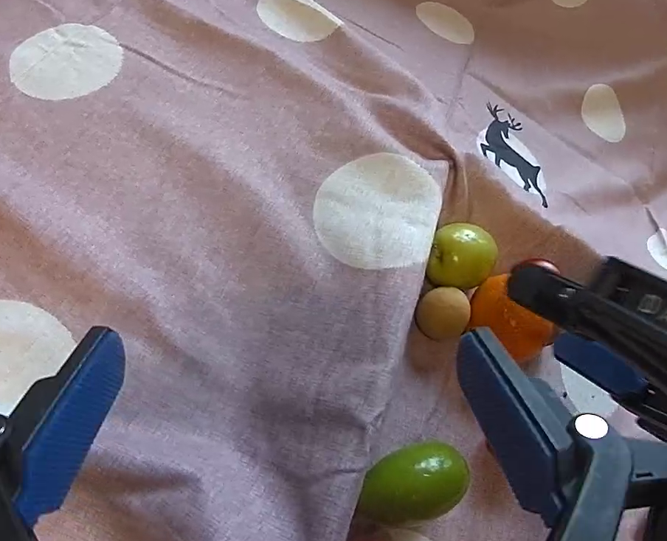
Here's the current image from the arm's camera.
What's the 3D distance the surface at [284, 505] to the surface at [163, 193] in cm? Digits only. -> 14.1
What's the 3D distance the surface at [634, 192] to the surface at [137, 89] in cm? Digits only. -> 44.7
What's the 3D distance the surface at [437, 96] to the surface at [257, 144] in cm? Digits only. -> 16.9
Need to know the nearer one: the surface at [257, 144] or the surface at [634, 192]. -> surface at [257, 144]
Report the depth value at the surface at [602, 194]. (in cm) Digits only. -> 35.3
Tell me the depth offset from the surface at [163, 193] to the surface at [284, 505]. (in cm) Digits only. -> -5.8
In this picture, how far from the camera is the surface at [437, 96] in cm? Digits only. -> 32.2
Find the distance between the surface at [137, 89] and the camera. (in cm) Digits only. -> 21.3
